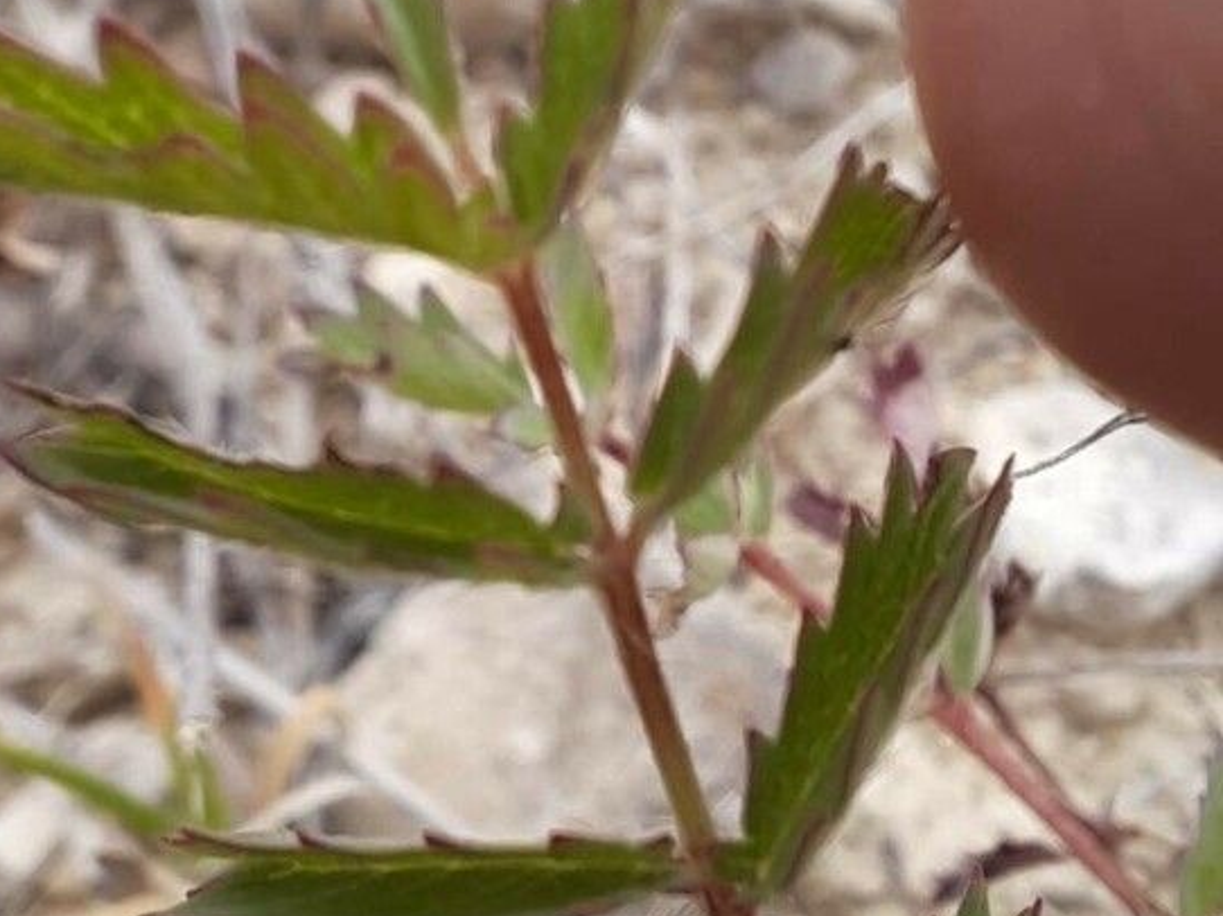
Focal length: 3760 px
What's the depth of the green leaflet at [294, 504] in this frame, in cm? approximately 9.0 cm
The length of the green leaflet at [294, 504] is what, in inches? approximately 0.6 in
